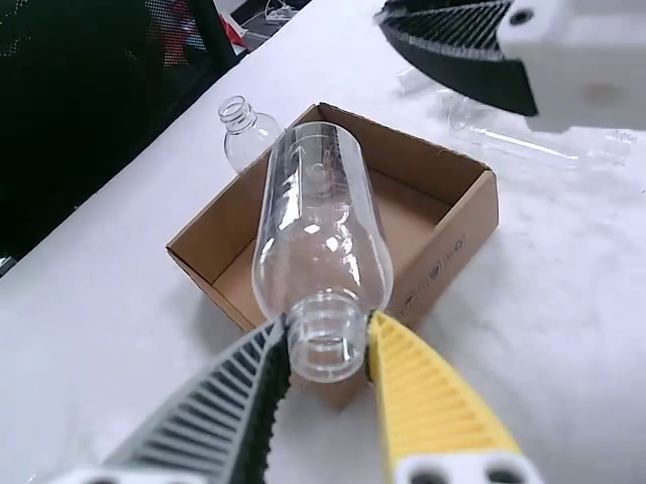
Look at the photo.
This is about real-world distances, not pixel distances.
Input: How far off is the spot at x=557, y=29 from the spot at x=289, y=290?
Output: The distance separating the spot at x=289, y=290 and the spot at x=557, y=29 is roughly 0.094 m.
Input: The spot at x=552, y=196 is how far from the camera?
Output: From where the picture was taken, the spot at x=552, y=196 is about 0.310 m away.
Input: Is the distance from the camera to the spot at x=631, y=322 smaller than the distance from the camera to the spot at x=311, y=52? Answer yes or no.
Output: Yes
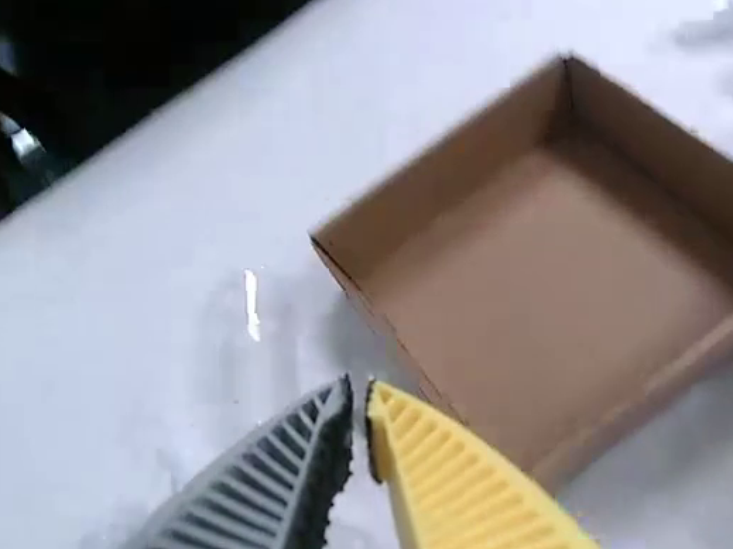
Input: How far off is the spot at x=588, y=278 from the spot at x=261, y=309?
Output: The distance separating the spot at x=261, y=309 and the spot at x=588, y=278 is roughly 0.185 m.
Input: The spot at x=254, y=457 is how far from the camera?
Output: From where the picture was taken, the spot at x=254, y=457 is about 0.103 m away.
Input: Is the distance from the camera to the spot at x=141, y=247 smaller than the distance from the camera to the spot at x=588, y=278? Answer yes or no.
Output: No
